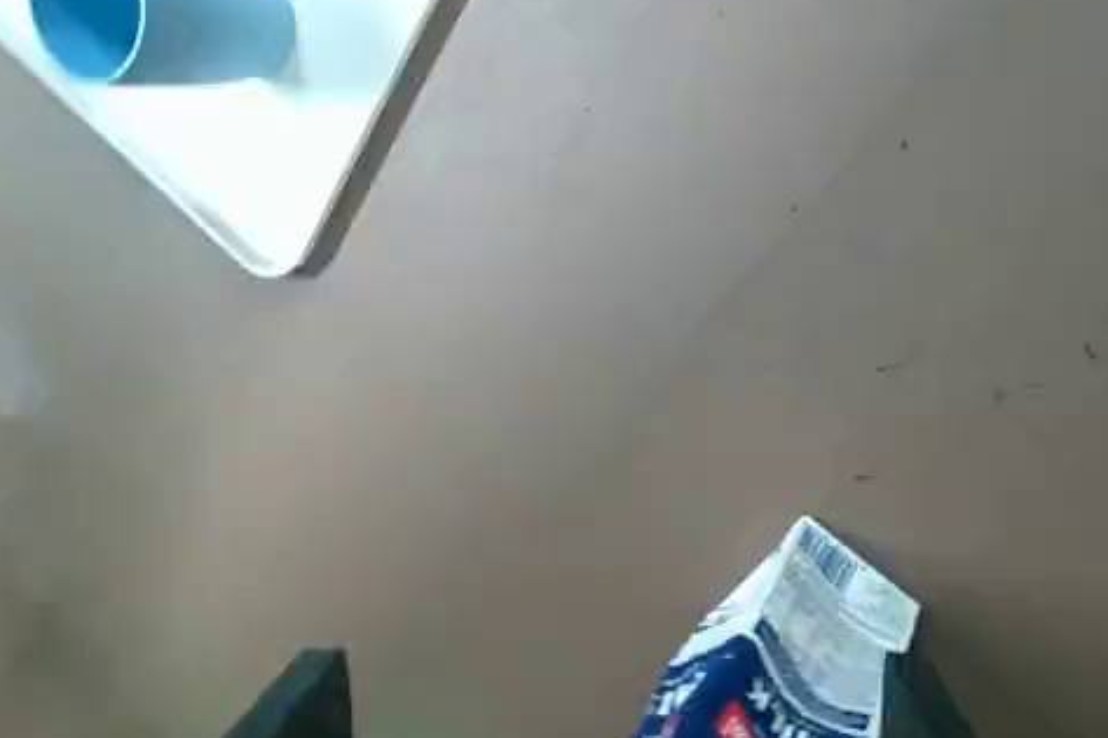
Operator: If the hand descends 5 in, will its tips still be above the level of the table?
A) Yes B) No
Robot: A) Yes
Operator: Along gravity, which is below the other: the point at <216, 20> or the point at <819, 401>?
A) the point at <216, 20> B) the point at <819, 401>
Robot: B) the point at <819, 401>
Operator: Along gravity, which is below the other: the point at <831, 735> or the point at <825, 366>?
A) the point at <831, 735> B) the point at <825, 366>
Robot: B) the point at <825, 366>
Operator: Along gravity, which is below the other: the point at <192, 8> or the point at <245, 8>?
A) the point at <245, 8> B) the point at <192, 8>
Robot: A) the point at <245, 8>
